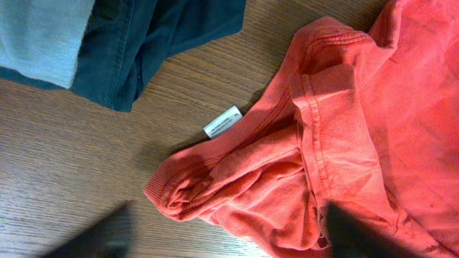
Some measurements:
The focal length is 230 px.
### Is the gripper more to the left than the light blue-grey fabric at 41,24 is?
Nope.

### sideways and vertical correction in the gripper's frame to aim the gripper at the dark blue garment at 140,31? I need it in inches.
Left 2.1 in, up 2.5 in.

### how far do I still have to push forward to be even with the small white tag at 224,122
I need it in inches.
About 4.3 in.

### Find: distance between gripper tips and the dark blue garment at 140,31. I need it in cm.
About 11.5 cm.

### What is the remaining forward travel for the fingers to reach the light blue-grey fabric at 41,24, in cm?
About 3.7 cm.

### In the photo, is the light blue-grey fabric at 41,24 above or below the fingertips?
Above.

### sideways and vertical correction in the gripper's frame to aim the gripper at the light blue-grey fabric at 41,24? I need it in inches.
Left 3.1 in, up 2.7 in.

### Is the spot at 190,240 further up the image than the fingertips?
Nope.

